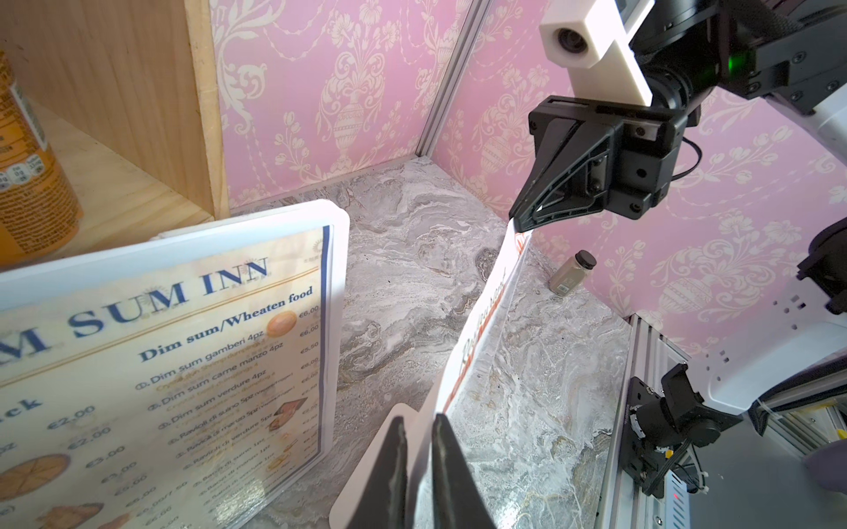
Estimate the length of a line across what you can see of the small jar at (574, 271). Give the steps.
Real size ≈ 11.1 cm
Edges: (554, 292), (591, 255)
Size in the image = √((591 − 554)² + (292 − 255)²) = 52 px
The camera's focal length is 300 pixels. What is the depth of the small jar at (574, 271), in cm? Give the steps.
Distance = focal length × real size / size in the image = 300 × 11.1 / 52 = 64.0 cm
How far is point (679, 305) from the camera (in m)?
0.709
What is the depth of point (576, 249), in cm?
79.9
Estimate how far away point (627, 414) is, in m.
0.540
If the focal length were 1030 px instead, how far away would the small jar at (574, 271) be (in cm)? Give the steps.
Distance = focal length × real size / size in the image = 1030 × 11.1 / 52 = 219.9 cm
